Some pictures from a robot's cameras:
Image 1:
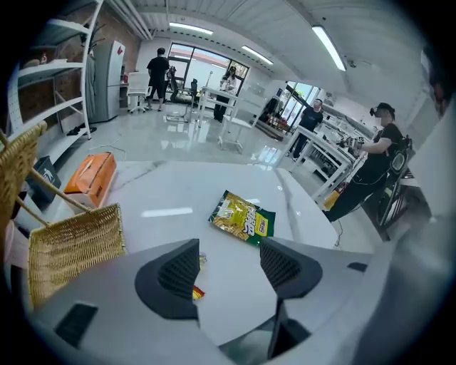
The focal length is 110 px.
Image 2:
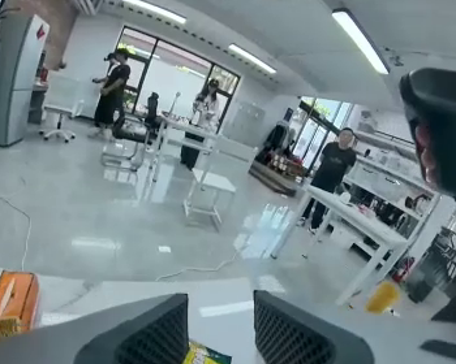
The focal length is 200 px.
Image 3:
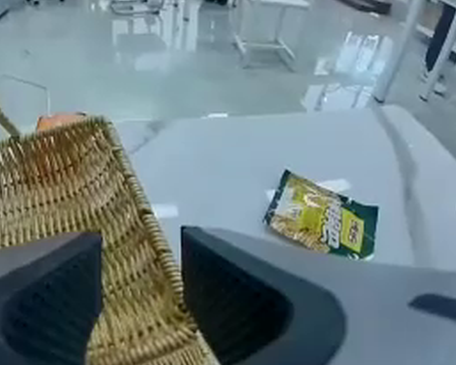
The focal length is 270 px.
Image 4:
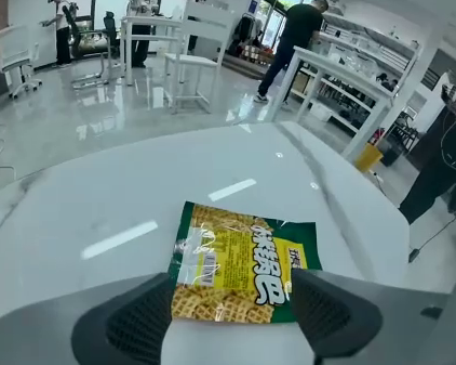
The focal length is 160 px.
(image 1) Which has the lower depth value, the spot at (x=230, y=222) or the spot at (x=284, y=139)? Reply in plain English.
The spot at (x=230, y=222) is closest.

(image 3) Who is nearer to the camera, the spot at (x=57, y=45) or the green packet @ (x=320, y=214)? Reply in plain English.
Should be the green packet @ (x=320, y=214).

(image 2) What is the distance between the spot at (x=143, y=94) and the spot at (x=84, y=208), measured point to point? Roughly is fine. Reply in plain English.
Looks like 14 ft.

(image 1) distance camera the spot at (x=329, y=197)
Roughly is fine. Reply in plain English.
The camera is 5 ft from the spot at (x=329, y=197).

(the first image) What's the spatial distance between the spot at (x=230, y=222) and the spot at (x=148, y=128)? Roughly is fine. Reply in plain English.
Looks like 6 ft.

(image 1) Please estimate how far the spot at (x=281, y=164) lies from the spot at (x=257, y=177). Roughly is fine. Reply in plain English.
About 6 ft.

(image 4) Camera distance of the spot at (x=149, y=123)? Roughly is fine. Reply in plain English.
Looks like 4 ft.

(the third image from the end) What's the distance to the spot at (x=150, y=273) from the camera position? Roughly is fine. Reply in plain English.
Close to 3 ft.

